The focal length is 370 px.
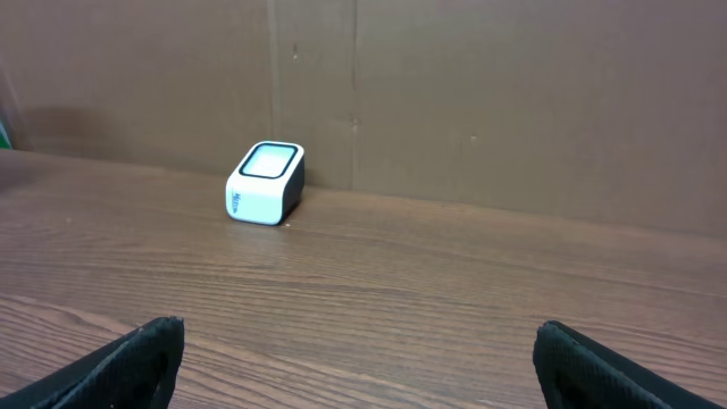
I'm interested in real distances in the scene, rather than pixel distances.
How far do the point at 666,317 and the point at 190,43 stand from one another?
30.28 inches

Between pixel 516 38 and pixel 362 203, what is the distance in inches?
12.91

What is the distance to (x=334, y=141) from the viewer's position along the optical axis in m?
0.632

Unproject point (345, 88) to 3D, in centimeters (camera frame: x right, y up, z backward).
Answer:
(-2.3, 18.5, -59.1)

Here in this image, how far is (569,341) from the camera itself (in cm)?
8.0

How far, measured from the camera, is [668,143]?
509mm

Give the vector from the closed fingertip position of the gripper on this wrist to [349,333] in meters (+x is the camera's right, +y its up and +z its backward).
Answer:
(-0.010, -0.088, -0.253)

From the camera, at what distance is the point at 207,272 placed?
0.427 meters

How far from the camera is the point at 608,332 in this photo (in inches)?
14.12

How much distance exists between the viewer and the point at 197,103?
0.673 m

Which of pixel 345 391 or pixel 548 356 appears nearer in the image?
pixel 548 356

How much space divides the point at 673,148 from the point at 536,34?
0.250 metres

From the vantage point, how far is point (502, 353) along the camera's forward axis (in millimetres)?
329

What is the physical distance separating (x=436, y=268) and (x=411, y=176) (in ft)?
0.703

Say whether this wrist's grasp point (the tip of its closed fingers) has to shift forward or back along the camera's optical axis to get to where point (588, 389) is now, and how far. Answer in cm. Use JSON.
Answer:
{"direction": "back", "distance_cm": 2.2}

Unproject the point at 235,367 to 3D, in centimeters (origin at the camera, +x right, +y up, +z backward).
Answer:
(-10.5, -13.8, -30.8)

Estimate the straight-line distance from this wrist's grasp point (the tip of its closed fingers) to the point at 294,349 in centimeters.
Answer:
25.8

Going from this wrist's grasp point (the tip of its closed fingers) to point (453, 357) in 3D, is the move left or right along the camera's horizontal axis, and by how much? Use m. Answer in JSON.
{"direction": "right", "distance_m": 0.083}

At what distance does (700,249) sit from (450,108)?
39.8 centimetres

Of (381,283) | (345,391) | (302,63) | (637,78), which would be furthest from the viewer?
(302,63)

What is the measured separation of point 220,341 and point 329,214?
27.3 cm

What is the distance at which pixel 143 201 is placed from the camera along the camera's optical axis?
59.5cm

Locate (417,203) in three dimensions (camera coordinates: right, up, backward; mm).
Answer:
(95, -1, -615)

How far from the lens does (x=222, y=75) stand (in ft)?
2.090

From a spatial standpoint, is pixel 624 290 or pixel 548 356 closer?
pixel 548 356

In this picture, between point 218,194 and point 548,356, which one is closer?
point 548,356

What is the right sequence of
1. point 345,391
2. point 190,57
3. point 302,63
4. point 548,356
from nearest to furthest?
point 548,356 → point 345,391 → point 302,63 → point 190,57
